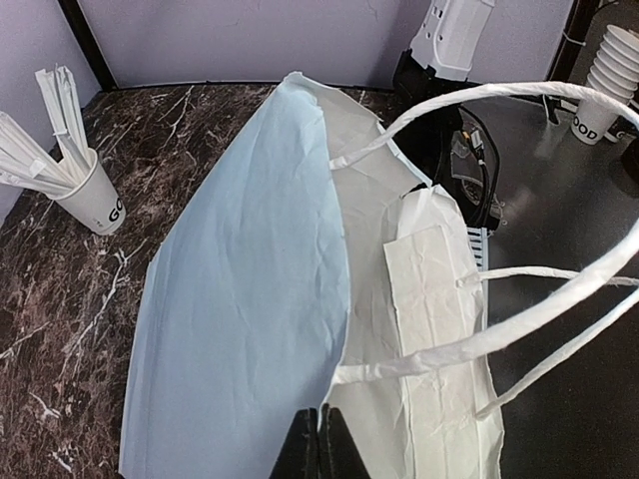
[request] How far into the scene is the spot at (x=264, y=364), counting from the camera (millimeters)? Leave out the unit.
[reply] 115
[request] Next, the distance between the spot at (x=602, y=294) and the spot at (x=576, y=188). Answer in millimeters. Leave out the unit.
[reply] 178
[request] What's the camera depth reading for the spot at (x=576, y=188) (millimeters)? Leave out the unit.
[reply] 418
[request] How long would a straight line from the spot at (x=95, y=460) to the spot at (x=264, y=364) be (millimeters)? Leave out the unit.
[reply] 355
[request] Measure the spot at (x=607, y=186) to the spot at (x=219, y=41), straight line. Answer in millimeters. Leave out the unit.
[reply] 773
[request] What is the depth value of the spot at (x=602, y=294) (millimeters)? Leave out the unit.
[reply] 332
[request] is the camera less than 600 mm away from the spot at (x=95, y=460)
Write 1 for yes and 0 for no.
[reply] 1
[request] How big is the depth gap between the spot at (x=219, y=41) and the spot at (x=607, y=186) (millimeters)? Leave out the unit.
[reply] 185
